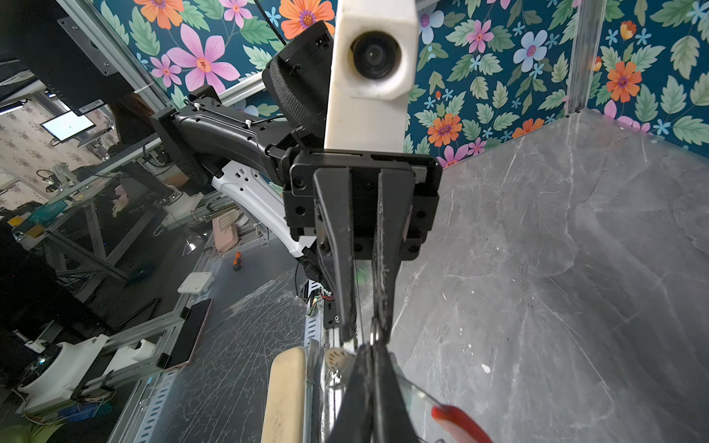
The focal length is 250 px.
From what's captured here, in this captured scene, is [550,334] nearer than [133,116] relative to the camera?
Yes

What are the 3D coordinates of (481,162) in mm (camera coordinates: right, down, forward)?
(311, -136, 708)

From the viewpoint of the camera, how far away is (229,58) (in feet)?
1.898

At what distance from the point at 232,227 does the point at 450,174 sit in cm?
77.4

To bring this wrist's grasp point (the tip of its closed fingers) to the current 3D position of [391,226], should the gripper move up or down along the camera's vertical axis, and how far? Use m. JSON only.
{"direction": "up", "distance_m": 0.045}

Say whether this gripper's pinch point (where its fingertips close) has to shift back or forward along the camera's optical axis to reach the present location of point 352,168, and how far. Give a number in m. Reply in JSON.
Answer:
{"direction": "forward", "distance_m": 0.049}

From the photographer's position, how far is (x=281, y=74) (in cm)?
19.4

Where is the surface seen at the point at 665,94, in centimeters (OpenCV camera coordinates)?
(62.0, -23.8, 52.5)

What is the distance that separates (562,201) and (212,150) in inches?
25.55

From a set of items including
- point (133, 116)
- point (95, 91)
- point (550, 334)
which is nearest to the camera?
point (550, 334)

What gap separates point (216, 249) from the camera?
35.42 inches

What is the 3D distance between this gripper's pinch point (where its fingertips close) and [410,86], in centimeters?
11.1

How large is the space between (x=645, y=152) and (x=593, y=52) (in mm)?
293

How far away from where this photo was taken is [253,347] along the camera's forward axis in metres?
0.551

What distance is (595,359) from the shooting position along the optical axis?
34.0 cm

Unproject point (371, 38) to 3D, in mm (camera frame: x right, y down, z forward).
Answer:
(0, -69, 104)

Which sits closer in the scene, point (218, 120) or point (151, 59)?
point (218, 120)

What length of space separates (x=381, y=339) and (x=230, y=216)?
0.982 meters

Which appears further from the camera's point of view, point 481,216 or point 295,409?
point 481,216

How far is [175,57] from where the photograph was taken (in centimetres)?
56.3

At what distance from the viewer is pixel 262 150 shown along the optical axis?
28.5cm

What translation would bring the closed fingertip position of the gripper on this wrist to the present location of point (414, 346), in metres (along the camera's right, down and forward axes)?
(0.076, 0.167, 0.343)

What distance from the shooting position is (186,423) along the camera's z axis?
0.488 meters

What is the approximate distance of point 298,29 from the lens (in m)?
0.566

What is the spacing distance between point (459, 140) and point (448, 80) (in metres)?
0.176

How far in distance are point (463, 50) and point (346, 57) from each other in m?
0.674

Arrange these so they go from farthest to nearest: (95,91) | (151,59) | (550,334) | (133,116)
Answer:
(133,116) > (95,91) > (151,59) > (550,334)
